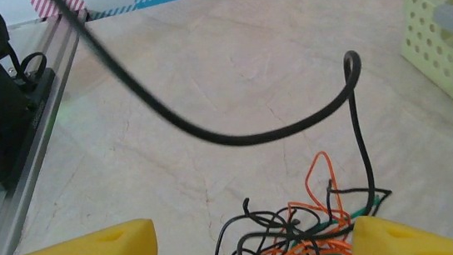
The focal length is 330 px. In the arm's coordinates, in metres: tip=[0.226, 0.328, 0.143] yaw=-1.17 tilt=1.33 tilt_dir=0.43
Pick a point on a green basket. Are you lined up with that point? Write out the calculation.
Green basket: pixel (447, 42)
Going straight down, the gripper lands: below the image
Error right in the image ≈ 0.161 m
Error up in the image ≈ 0.202 m
Image right, in the arm's axes = (cos(yaw), sin(yaw)) = (cos(-1.17), sin(-1.17)) = (0.390, -0.921)
Image up, in the arm's axes = (-sin(yaw), cos(yaw)) = (0.921, 0.390)
Move = error right · image right + error up · image up = 0.161 · (0.390, -0.921) + 0.202 · (0.921, 0.390) = (0.249, -0.070) m
Goal = tip + move = (0.226, 0.328) + (0.249, -0.070) = (0.475, 0.258) m
Length of the move = √(0.249² + (-0.070)²) = 0.259 m
Lined up (within 0.02 m)? 0.259 ≥ 0.02, so no
